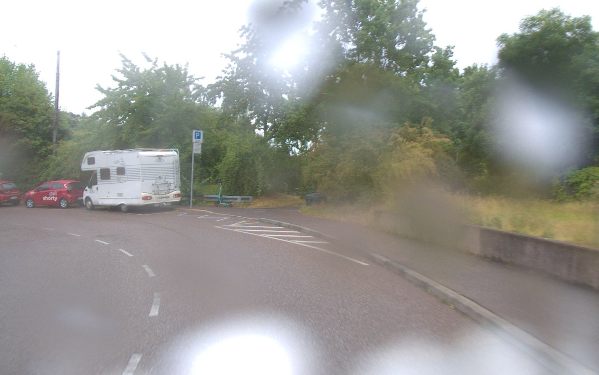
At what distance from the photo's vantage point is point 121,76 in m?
32.9

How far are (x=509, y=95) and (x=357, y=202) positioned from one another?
11.7 meters

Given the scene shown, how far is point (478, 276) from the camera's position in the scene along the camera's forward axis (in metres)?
7.84

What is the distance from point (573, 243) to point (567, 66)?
20.6 meters

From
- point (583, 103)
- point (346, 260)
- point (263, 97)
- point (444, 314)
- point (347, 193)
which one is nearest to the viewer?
point (444, 314)

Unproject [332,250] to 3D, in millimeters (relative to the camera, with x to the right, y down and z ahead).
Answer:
(743, 1357, 11956)

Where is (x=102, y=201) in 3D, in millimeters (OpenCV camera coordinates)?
(-10086, 663, 27230)

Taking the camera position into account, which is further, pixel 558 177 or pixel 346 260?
pixel 558 177

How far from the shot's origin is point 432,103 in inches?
889

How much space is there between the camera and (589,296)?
21.4ft

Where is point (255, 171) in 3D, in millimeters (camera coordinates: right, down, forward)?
(-2310, -796, 28077)

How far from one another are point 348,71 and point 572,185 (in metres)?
11.2

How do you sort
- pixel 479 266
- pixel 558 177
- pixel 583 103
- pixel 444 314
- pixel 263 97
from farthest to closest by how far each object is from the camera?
1. pixel 263 97
2. pixel 558 177
3. pixel 583 103
4. pixel 479 266
5. pixel 444 314

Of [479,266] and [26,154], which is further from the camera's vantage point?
[26,154]

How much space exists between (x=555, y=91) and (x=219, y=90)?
18232 mm

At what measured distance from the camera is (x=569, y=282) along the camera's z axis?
7.43 m

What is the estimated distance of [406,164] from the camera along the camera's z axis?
17921 millimetres

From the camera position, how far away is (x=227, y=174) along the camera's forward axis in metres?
28.1

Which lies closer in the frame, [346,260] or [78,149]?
[346,260]

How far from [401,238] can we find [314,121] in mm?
12319

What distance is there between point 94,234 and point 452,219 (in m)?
11.9

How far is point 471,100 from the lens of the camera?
91.5ft

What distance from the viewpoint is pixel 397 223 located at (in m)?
14.3
